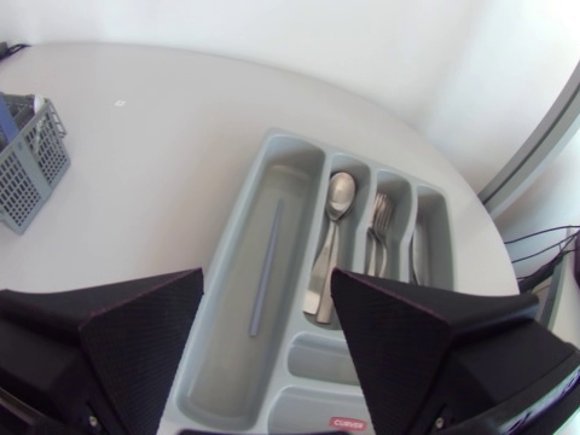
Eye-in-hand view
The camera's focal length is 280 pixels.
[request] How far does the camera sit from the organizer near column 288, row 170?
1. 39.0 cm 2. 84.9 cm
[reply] 1. 39.0 cm
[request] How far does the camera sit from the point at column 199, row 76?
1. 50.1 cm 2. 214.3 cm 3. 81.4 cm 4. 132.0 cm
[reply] 1. 50.1 cm
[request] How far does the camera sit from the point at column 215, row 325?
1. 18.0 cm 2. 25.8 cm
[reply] 2. 25.8 cm
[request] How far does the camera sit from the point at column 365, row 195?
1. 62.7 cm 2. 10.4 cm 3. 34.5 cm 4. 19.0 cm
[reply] 3. 34.5 cm
